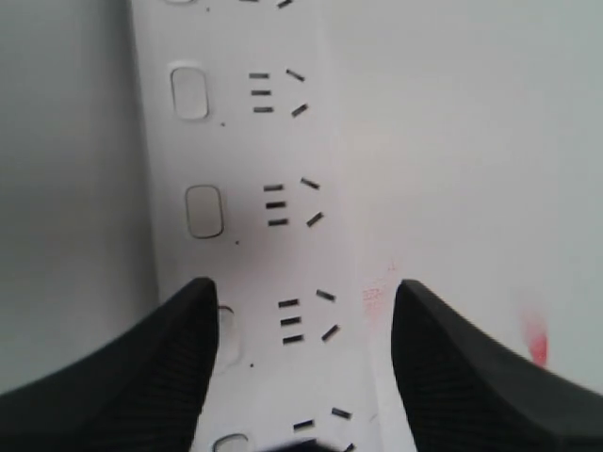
Fingertips to the switch at 203,201, what's the distance? Report lengths in cm. No need to be exact. Reply in plain English.
Answer: The distance separating the switch at 203,201 from the fingertips is 6 centimeters.
Does the strip at 335,329 lie on the left-hand or right-hand side of the gripper? Reply in plain English.
Answer: With the gripper as reference, the strip at 335,329 sits to the right.
Let me know the depth of the strip at 335,329. Report lengths in cm. No need to be exact. Reply in plain English.
Answer: The strip at 335,329 appears at a camera distance of 17 centimeters.
